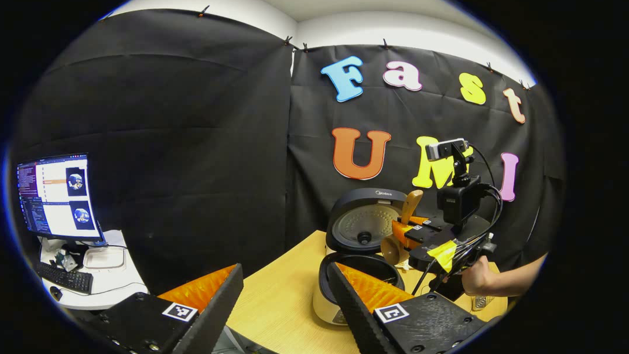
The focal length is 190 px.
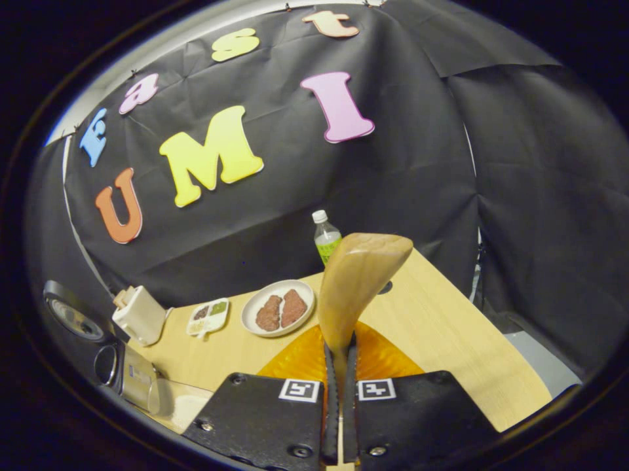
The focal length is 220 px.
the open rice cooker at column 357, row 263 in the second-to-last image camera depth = 483 mm
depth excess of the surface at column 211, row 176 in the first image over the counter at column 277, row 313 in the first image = 400 mm
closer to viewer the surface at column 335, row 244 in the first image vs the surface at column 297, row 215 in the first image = the surface at column 335, row 244 in the first image
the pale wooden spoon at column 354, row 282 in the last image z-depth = 86 mm
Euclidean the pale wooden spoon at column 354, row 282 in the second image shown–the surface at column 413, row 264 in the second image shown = 452 mm
